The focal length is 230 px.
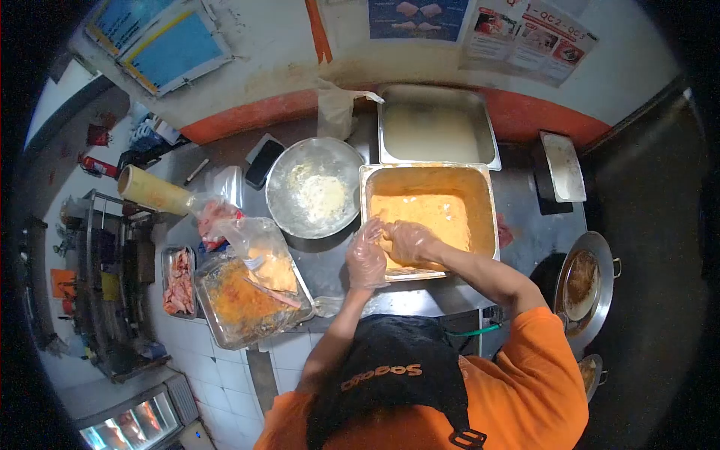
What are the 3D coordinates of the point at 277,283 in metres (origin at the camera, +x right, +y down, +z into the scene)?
(-0.248, 0.159, 0.590)

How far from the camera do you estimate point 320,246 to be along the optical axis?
64.2 centimetres

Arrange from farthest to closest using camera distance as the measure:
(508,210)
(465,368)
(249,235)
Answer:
1. (508,210)
2. (249,235)
3. (465,368)

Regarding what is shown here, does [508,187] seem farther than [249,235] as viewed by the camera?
Yes

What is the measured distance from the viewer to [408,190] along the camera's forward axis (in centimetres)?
66.9

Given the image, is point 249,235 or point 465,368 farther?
point 249,235

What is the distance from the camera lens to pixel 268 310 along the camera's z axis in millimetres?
631

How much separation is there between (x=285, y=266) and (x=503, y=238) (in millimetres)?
893

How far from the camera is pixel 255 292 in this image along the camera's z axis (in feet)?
2.061

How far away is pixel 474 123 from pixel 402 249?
0.460 metres

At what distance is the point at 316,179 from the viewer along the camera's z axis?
665 millimetres

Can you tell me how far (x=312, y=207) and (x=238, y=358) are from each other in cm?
149.4

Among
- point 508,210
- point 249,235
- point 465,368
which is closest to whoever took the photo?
point 465,368

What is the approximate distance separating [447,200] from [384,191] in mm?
190

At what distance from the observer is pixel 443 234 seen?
25.15 inches

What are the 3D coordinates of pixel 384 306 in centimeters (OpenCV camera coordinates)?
(4.9, 22.4, 61.5)

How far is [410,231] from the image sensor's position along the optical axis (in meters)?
0.531

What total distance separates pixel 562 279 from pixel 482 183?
54.5 cm

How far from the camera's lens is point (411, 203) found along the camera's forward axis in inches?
26.06

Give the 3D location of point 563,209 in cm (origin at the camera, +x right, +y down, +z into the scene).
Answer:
(95.1, -8.3, 80.3)

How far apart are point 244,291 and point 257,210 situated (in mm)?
262

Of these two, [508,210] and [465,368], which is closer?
[465,368]

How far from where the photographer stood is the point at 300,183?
654 mm
